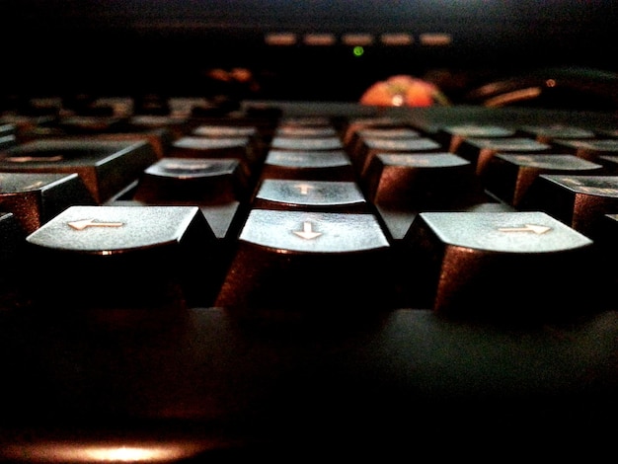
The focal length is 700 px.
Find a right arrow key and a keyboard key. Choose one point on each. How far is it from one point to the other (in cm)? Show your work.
Right arrow key: pixel (499, 265), depth ~ 6.6 cm
Keyboard key: pixel (124, 258), depth ~ 6.6 cm
Offset across the image ~ 3.5 cm
Depth offset = 6.6 - 6.6 = 0.0 cm
Distance = sqrt(offset across the image**2 + depth offset**2) = sqrt(3.5**2 + 0.0**2) = 3.5 cm
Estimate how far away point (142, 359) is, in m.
0.06
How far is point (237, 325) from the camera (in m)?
0.07
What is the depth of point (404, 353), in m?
0.06
